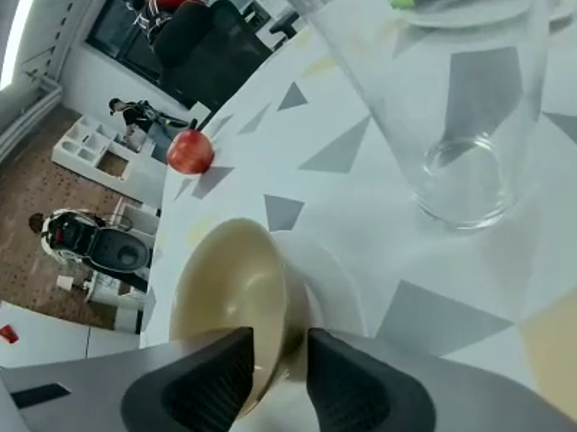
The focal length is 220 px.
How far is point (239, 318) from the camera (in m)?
0.149
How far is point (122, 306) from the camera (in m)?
2.150
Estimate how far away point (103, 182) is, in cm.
272.4
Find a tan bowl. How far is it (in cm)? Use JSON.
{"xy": [228, 289], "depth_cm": 15.4}
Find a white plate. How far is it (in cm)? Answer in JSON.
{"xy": [340, 279], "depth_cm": 12.9}
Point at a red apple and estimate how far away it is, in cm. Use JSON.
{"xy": [188, 153], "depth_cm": 33.1}
